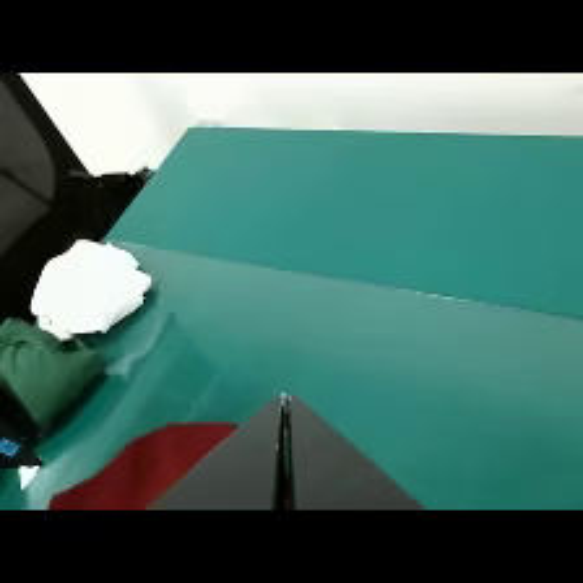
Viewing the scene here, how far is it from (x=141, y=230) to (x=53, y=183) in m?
0.522

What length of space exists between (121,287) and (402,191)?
465 millimetres

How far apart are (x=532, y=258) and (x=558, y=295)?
0.067 m

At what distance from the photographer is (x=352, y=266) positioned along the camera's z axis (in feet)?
2.807

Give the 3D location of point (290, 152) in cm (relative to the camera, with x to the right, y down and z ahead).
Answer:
(6.8, -31.1, 108.2)

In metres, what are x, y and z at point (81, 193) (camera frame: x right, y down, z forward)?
(-0.427, -0.325, 1.492)

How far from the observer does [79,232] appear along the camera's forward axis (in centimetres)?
156.0

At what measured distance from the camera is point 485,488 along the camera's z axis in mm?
604

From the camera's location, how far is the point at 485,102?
0.986 meters

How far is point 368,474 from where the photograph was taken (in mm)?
114

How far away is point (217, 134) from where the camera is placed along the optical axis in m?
1.208

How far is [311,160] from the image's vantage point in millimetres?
1047

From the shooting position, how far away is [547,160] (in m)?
0.854

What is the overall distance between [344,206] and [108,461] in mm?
521

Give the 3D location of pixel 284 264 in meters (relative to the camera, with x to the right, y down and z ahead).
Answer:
(0.049, -0.091, 0.908)

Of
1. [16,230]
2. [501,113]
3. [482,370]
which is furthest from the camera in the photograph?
[16,230]

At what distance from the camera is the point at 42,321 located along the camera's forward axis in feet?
3.135

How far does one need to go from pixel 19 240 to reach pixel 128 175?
1.054 ft

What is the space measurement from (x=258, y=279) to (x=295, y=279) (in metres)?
0.060

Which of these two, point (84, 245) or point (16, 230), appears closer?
point (84, 245)

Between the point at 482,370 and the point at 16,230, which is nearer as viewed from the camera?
the point at 482,370

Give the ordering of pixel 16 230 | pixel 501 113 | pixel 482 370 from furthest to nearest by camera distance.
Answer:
pixel 16 230 > pixel 501 113 > pixel 482 370
